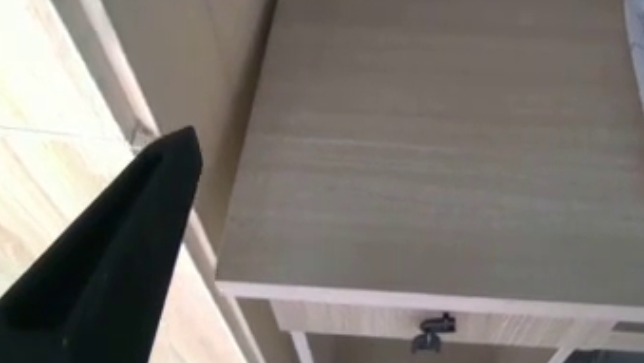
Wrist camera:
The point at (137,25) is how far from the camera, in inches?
Roughly 14.2 inches.
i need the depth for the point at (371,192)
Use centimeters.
Roughly 48.7 centimeters from the viewpoint.
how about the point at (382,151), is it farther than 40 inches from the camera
No.
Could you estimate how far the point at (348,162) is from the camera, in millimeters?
Somewhere near 505 millimeters.
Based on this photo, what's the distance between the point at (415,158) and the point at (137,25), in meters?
Best guess: 0.234 meters.
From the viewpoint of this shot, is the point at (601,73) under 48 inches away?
Yes.
